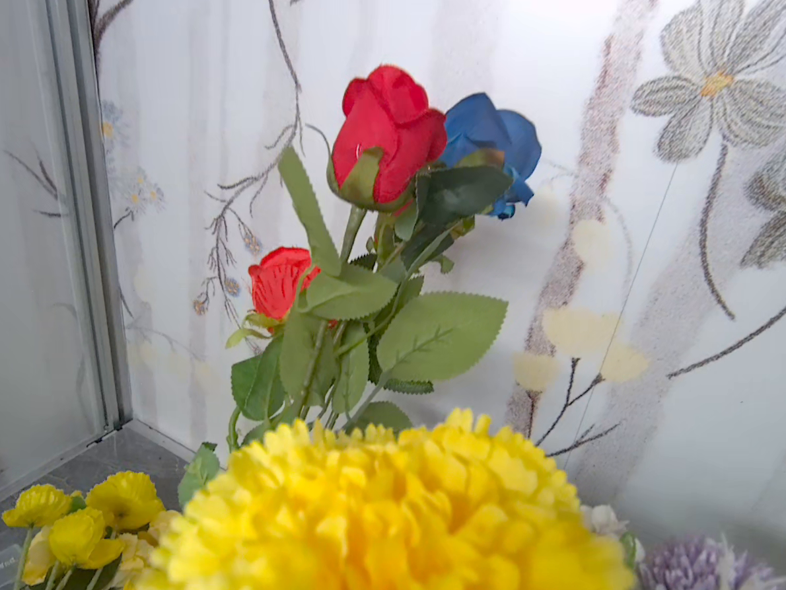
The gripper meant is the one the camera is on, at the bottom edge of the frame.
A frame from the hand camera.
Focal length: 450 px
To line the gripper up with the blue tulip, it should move 4.2 cm right and 6.6 cm up.
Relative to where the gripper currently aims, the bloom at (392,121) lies 0.5 cm left and 7.1 cm up.
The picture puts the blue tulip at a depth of 23.0 cm.
